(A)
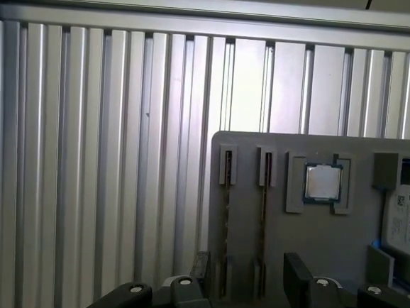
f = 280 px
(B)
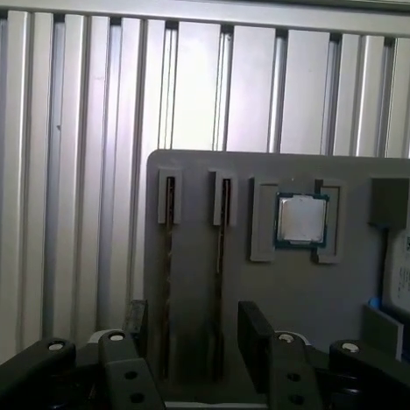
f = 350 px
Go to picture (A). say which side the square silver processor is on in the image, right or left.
right
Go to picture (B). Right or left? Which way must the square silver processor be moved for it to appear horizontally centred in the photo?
left
